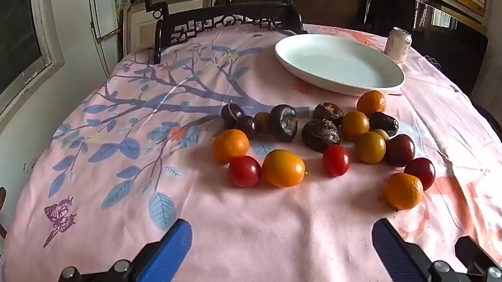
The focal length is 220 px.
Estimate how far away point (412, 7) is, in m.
1.789
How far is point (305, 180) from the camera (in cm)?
22.1
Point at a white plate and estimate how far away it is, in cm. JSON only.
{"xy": [335, 64], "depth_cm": 41.2}
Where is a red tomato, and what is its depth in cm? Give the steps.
Location: (335, 156)
Endpoints: (334, 144), (336, 176)
Size in pixels = √((336 - 334)² + (176 - 144)²) = 32 px
Actual size ≈ 3.3 cm
Distance from the camera = focal length · actual size / size in pixels = 220 · 3.3 / 32 = 22.7 cm
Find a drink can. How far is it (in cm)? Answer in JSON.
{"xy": [399, 41], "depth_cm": 44.9}
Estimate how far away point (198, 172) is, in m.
0.216
